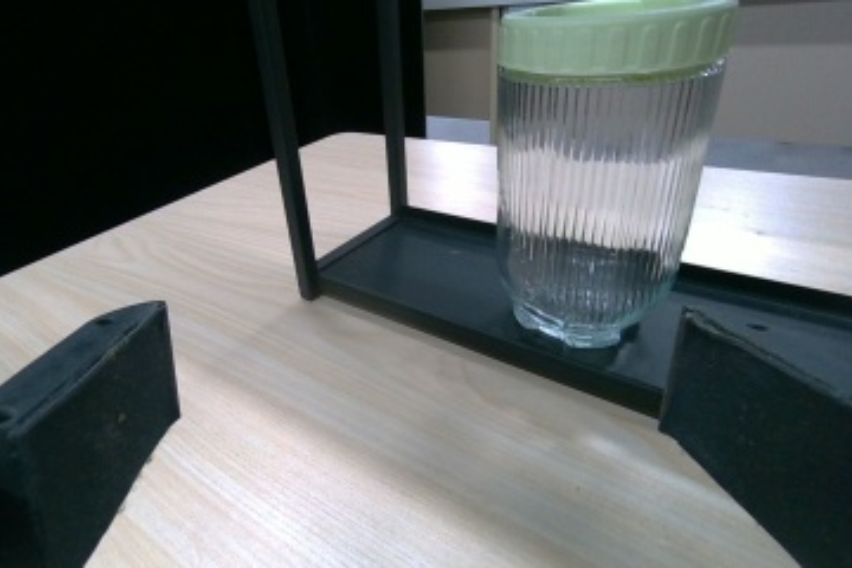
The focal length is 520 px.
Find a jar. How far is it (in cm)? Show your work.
Location: (602, 178)
Opposite edges: (498, 163), (698, 176)
Size in the image = √((698 − 498)² + (176 − 163)²) = 200 px
True size ≈ 7.4 cm
Distance = focal length × true size ÷ size in the image = 520 × 7.4 ÷ 200 = 19.2 cm
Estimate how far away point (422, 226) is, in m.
0.36
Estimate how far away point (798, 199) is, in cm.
37.6
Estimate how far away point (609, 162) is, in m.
0.18
